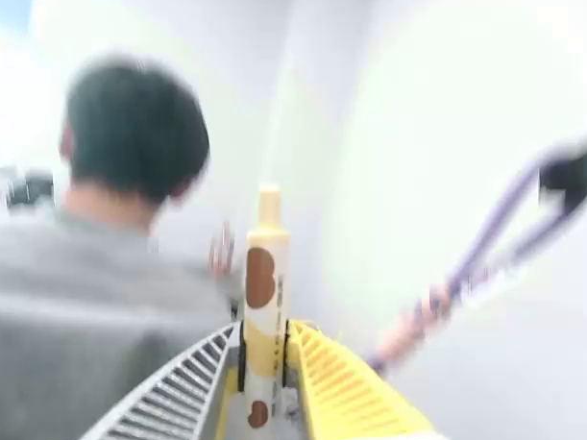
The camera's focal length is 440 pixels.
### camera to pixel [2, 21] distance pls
1.679 m.

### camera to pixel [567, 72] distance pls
0.885 m.

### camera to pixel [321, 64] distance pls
1.886 m.

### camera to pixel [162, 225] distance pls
1.900 m.

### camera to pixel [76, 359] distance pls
0.438 m.

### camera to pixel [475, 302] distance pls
0.991 m.

